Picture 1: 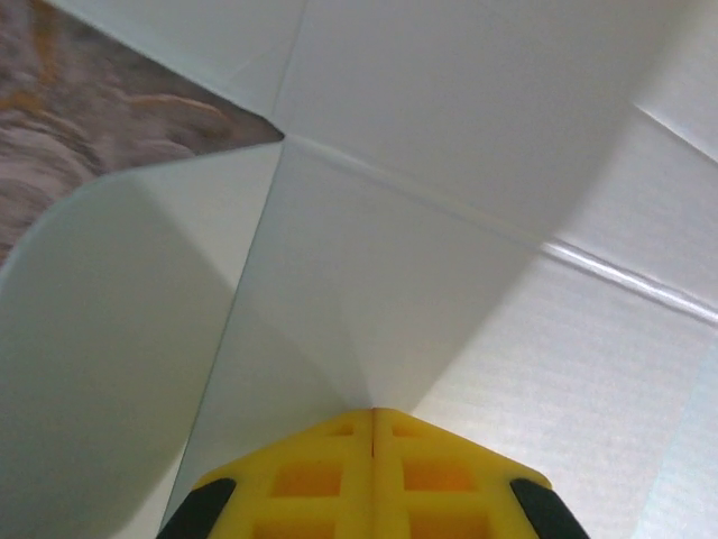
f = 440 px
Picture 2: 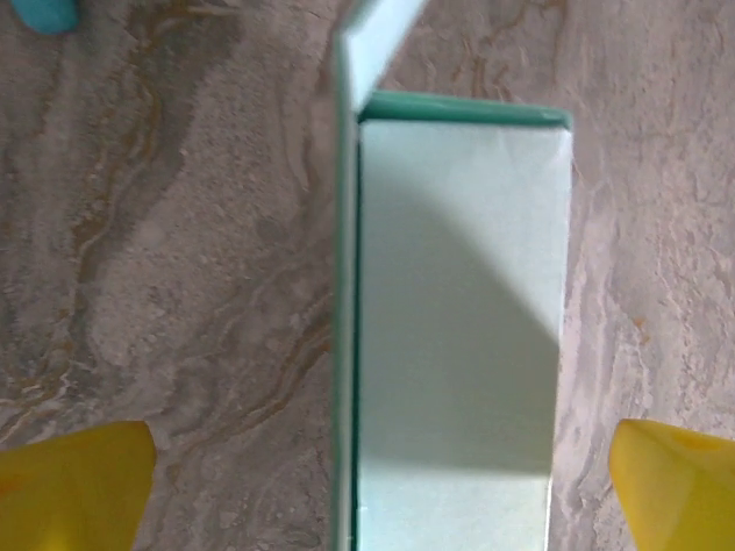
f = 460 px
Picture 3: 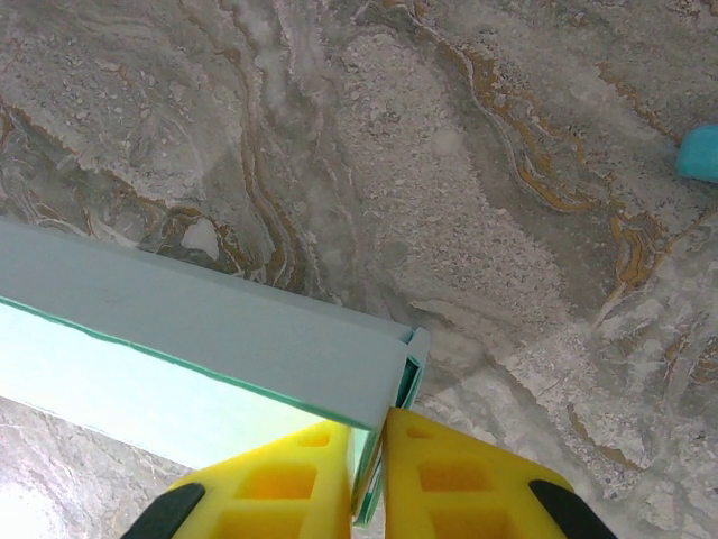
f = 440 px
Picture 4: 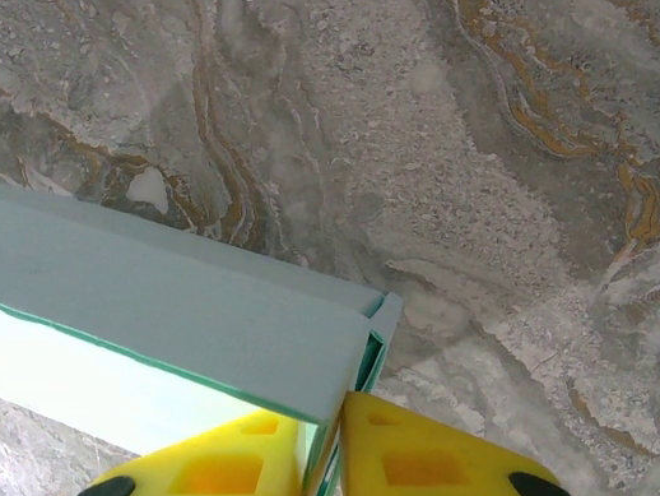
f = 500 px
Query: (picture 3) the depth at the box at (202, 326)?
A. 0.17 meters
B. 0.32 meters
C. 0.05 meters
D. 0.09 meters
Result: D
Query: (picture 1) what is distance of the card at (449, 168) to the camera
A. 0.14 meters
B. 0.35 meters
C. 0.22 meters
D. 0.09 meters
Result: D
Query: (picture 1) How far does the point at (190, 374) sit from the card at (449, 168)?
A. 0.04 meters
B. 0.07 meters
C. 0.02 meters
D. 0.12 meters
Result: B
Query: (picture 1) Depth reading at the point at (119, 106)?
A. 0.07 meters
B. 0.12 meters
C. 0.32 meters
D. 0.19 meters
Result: A
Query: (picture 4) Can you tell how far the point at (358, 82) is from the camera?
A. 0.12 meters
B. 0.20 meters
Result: B
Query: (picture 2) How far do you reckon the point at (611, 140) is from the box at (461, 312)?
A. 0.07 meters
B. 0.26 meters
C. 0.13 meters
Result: C
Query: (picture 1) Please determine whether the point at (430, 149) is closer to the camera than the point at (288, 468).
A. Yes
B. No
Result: B
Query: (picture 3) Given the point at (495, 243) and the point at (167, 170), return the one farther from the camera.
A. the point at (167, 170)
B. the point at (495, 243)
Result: A
